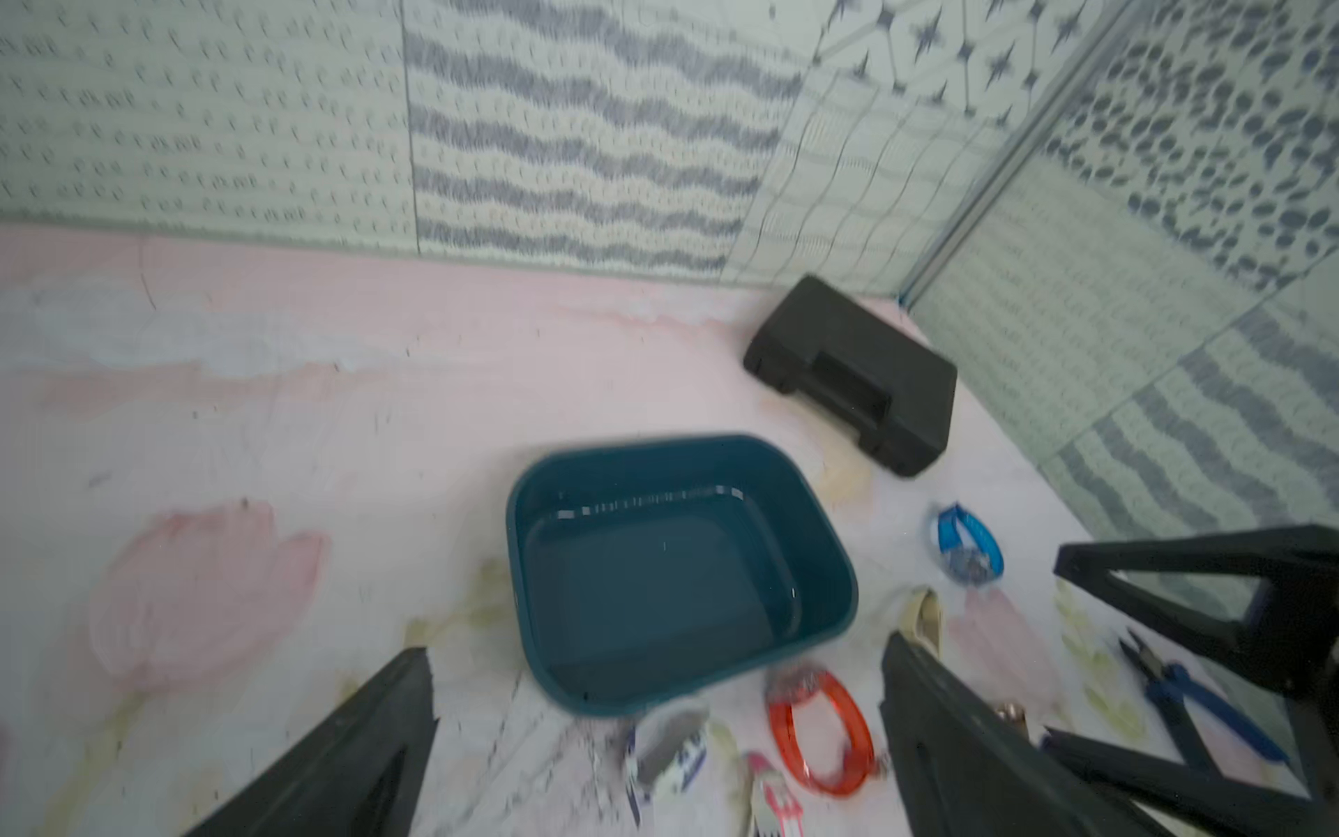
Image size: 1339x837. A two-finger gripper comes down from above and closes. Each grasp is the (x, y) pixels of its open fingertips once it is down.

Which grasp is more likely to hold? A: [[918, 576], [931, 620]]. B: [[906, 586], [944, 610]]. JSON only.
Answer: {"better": "B", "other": "finger_hits_object"}

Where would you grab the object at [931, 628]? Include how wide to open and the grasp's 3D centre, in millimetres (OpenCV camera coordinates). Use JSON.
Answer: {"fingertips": [[914, 654], [929, 580]], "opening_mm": 74, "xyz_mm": [224, 166, 400]}

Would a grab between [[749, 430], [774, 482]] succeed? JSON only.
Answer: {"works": false, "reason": "off_balance"}

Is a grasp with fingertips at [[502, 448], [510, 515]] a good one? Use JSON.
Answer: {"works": false, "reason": "finger_hits_object"}

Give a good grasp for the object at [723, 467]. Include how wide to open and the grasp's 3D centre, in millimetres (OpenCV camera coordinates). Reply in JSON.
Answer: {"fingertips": [[662, 664], [672, 742]], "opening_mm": 38, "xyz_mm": [4, 163, 278]}

